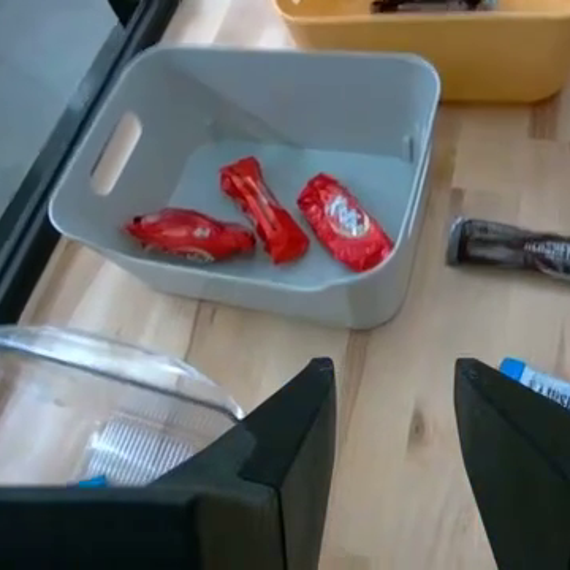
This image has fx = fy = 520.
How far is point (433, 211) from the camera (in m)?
0.33
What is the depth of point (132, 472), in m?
0.29
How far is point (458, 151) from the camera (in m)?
0.34
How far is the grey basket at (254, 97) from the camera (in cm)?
30.6
